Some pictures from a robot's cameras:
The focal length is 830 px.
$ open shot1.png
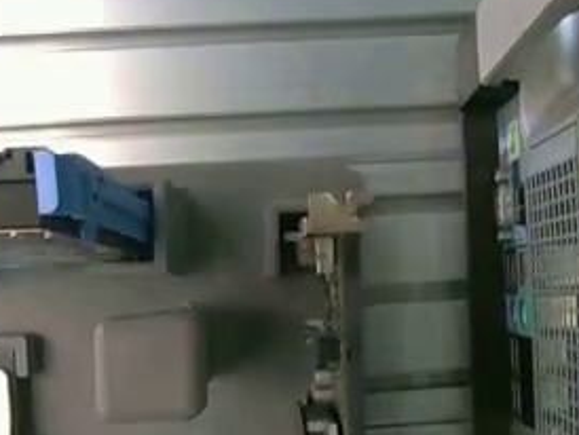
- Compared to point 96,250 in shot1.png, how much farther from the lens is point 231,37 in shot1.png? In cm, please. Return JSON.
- {"estimate_cm": 9.9}
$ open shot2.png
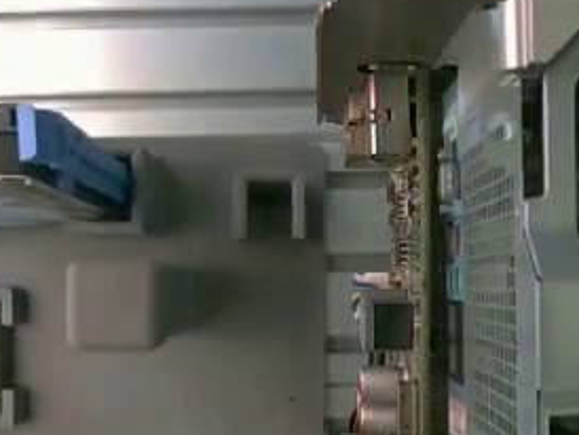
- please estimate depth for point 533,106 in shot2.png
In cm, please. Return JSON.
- {"estimate_cm": 26.0}
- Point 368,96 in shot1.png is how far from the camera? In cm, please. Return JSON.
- {"estimate_cm": 37.9}
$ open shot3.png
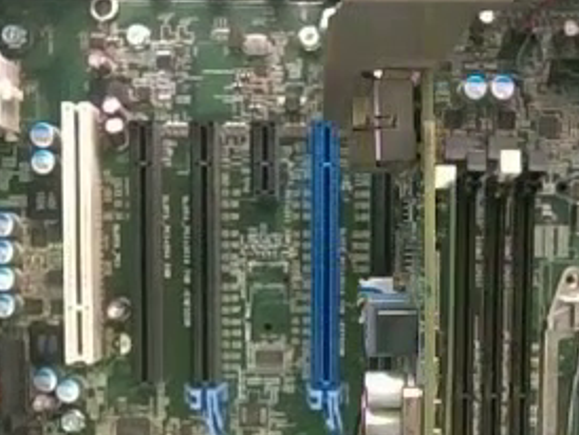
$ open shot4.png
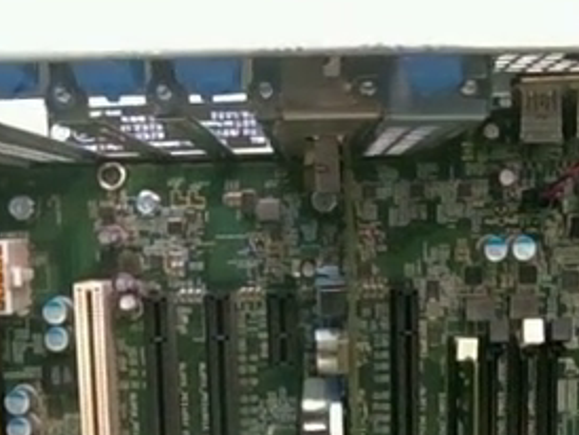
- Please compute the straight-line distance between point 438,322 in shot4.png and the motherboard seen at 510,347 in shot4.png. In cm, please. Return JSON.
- {"estimate_cm": 2.5}
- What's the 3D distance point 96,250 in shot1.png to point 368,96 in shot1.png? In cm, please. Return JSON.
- {"estimate_cm": 15.3}
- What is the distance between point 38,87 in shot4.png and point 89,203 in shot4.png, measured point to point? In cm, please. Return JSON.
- {"estimate_cm": 11.5}
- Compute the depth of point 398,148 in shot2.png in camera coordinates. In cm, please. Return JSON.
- {"estimate_cm": 14.3}
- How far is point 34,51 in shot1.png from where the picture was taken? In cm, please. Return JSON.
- {"estimate_cm": 38.7}
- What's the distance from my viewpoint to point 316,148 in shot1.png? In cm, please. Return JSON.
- {"estimate_cm": 37.9}
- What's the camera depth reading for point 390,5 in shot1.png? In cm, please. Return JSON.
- {"estimate_cm": 38.2}
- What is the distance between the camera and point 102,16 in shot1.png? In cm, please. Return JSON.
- {"estimate_cm": 38.7}
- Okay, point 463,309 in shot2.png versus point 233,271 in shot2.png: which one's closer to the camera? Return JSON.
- {"estimate": "point 463,309 in shot2.png"}
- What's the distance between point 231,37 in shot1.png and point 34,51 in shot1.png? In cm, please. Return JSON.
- {"estimate_cm": 8.8}
